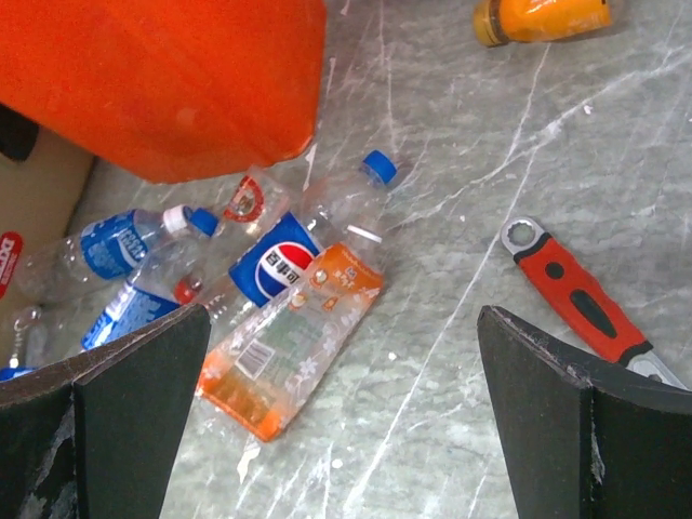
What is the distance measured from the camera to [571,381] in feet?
0.274

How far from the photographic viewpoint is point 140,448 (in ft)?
0.349

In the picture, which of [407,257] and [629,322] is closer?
[629,322]

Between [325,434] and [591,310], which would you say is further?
[325,434]

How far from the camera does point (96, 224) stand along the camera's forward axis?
49.4cm

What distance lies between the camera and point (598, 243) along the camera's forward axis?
1.150 feet

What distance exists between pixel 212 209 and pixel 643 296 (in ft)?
1.366

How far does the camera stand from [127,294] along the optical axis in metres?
0.437

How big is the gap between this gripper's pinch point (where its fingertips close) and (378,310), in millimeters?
256

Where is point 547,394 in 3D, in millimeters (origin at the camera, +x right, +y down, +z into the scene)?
(41, 27, 94)

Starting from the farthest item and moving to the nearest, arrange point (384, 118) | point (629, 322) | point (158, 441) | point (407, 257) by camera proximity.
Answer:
point (384, 118) > point (407, 257) > point (629, 322) > point (158, 441)

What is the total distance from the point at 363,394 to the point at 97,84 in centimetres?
33.5

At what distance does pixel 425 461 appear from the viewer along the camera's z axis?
1.138 feet

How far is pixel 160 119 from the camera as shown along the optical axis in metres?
0.433

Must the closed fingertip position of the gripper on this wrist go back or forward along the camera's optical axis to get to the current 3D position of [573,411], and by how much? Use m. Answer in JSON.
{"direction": "back", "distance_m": 0.068}

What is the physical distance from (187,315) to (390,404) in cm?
26.8

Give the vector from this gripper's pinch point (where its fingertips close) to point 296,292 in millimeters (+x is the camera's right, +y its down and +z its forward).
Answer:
(-37, 7, 215)

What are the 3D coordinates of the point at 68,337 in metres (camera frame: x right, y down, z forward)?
(-0.305, 0.086, 0.523)

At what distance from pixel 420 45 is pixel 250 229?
26.2 centimetres

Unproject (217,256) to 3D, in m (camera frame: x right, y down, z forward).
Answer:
(-0.117, -0.003, 0.434)

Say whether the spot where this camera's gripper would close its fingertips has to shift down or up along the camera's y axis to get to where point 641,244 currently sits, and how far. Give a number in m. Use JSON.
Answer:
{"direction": "up", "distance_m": 0.029}

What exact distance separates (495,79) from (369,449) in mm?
348

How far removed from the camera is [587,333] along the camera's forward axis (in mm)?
320

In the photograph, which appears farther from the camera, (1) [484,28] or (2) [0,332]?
(2) [0,332]

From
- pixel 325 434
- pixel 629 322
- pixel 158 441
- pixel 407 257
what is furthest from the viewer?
pixel 407 257

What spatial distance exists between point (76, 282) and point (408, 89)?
1.334 feet

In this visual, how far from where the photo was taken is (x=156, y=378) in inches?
4.50
